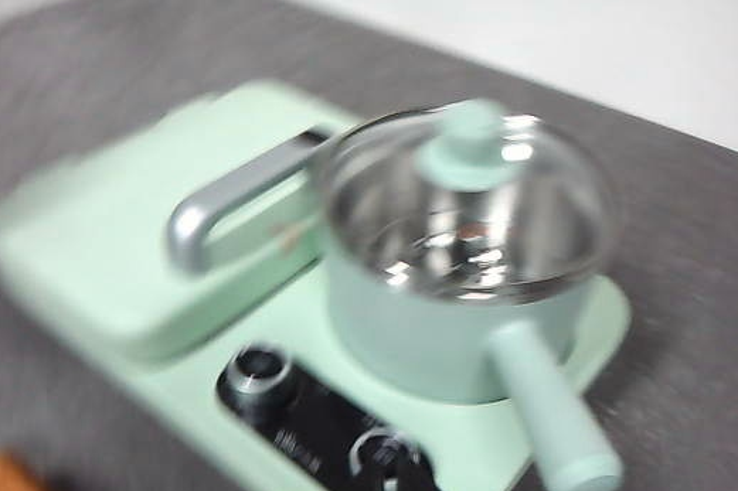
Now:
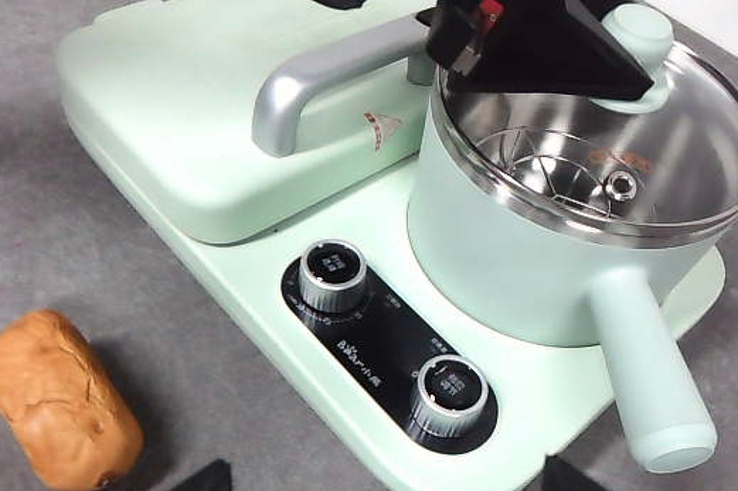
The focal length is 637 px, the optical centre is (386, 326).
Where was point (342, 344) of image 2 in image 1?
[279, 437]
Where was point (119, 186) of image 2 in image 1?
[57, 327]
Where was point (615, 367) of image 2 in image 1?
[522, 415]
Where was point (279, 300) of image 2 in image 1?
[215, 407]
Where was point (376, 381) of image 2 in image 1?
[315, 466]
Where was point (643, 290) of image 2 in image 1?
[536, 340]
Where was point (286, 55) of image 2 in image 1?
[196, 185]
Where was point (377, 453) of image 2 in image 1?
out of view
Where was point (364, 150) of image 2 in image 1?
[278, 256]
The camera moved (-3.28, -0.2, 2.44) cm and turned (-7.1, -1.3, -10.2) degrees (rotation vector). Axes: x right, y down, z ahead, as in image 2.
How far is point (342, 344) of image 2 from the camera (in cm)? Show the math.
Same point in image 1: (279, 437)
Lens distortion: small
With the camera's turn undone = (279, 437) rotated by (7.1, 1.3, 10.2) degrees = (284, 338)
Disparity in x = 284 - 342 = -58 px
Pixels from centre = 284 - 386 = -102 px
Depth = (focal length * move right - pixels from centre * move ahead) / disparity = (637 * (-3.28) - (-102) * 2.44) / (-58) = (-2089.36 - (-248.88)) / (-58) = -1840.48 / (-58) = 31.7 cm
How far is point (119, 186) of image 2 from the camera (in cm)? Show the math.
Same point in image 1: (57, 327)
Lens distortion: small
With the camera's turn undone = (57, 327) rotated by (7.1, 1.3, 10.2) degrees = (83, 191)
Disparity in x = 83 - 119 = -36 px
Pixels from centre = 83 - 386 = -303 px
Depth = (focal length * move right - pixels from centre * move ahead) / disparity = (637 * (-3.28) - (-303) * 2.44) / (-36) = (-2089.36 - (-739.32)) / (-36) = -1350.04 / (-36) = 37.5 cm
